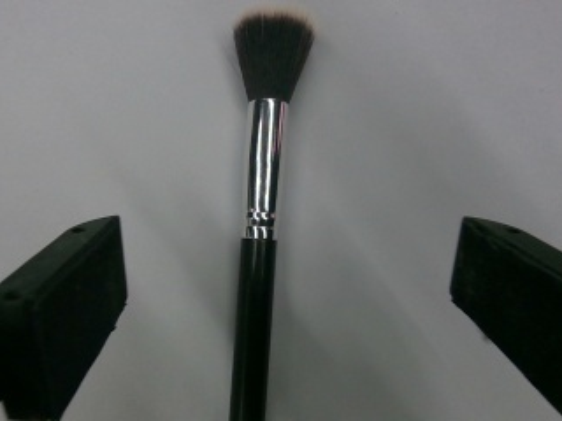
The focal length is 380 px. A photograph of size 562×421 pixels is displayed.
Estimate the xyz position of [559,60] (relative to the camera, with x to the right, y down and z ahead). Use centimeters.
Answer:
(10.4, -5.6, 14.9)

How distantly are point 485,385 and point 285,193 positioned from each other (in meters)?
0.095

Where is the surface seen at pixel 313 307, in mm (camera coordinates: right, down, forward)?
(11, 33, 132)

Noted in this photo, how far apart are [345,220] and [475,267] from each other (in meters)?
0.053

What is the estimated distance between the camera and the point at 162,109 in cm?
13.4

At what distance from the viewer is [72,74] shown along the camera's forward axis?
13.2cm

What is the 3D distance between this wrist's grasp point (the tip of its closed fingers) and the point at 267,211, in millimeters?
12

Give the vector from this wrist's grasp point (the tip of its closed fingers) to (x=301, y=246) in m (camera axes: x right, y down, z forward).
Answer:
(0.006, 0.006, 0.021)

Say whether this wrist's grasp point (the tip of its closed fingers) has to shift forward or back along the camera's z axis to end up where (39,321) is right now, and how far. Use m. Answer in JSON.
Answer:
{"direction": "back", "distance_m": 0.057}

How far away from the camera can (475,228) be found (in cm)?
8.8

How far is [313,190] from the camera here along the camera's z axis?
0.136m

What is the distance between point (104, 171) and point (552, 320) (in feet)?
0.422

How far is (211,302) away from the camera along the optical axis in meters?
0.129

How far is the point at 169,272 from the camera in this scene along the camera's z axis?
0.128 meters

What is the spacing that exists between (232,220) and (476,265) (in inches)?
2.97

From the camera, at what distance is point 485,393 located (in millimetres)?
134

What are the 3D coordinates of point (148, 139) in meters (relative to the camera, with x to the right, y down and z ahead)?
(-0.047, -0.025, 0.132)

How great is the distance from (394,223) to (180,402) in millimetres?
95

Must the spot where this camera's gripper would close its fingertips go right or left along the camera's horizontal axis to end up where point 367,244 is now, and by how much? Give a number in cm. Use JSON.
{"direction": "right", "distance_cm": 2.9}

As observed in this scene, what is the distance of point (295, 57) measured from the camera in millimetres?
122

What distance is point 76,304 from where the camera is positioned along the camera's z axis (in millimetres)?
68

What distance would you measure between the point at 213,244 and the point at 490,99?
11.4cm
